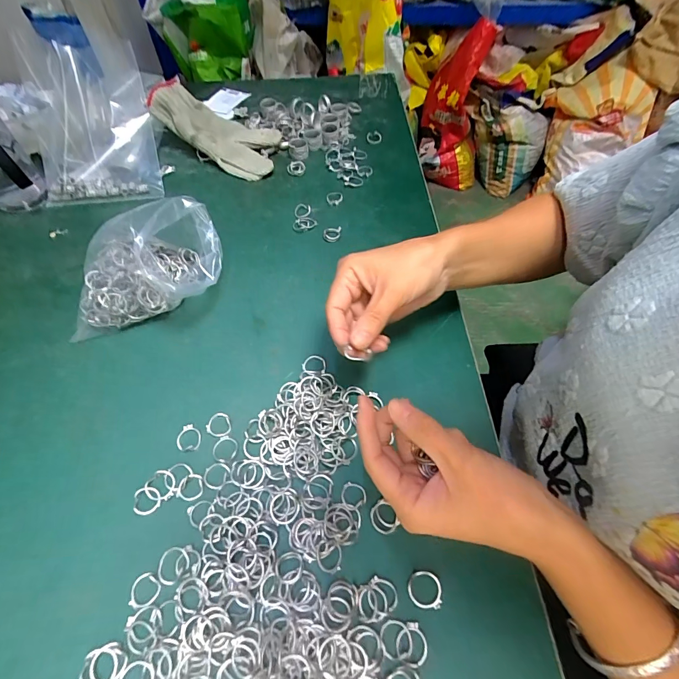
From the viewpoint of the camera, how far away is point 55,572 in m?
0.261

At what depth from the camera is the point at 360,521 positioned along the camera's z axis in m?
0.275

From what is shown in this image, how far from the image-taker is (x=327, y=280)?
406 mm

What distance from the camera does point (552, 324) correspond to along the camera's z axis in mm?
1242

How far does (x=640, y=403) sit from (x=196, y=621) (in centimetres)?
30.0

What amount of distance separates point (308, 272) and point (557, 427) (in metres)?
0.277

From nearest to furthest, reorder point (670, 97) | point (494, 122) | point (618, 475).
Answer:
point (618, 475)
point (670, 97)
point (494, 122)

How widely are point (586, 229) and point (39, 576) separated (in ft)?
1.635

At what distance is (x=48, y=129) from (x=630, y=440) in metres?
0.666

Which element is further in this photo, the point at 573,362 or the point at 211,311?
the point at 211,311

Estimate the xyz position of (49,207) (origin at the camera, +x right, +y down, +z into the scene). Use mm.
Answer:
(-378, -172, 478)

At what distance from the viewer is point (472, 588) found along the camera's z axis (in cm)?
24.9

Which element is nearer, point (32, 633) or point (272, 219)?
point (32, 633)

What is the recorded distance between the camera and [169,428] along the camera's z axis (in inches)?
12.36

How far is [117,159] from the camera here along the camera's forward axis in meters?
0.489

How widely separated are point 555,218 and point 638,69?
144.7 centimetres

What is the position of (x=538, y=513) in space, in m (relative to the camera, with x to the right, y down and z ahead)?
(0.102, 0.089, 0.188)

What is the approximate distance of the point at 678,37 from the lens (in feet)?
3.767

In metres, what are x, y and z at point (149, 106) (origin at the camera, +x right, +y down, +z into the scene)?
(-0.256, -0.314, 0.493)

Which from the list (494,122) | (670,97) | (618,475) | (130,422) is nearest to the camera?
(618,475)

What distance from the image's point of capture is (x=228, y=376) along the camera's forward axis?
0.344 metres

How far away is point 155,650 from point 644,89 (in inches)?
74.49
